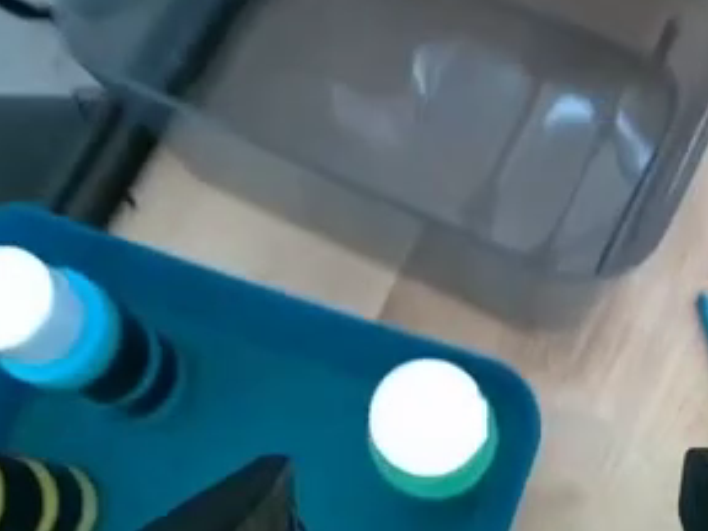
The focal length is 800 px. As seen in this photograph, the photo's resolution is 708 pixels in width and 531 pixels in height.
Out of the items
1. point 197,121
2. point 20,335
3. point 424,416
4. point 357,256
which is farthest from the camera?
point 357,256

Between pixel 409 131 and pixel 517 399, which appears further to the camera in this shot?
pixel 409 131

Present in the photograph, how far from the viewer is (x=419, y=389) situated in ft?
0.59

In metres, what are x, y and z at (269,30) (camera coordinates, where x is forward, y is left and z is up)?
(0.341, 0.034, 0.096)

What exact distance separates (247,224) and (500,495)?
0.15 meters

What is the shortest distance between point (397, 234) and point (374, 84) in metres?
0.10

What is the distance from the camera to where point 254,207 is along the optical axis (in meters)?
0.31

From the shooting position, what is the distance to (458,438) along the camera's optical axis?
0.578 ft

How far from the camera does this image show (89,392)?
0.782ft

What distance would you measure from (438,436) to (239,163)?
0.12 m

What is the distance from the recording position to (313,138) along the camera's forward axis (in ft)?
1.05

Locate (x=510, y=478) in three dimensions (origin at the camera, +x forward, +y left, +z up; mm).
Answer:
(210, -42, -58)

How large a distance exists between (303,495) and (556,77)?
0.616 feet

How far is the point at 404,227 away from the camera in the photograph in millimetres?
231

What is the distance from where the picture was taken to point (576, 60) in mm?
318

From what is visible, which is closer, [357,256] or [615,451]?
[615,451]

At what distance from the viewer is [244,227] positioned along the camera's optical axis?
314 millimetres

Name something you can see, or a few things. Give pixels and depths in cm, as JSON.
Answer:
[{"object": "blue bin", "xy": [244, 342], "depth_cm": 28.9}]
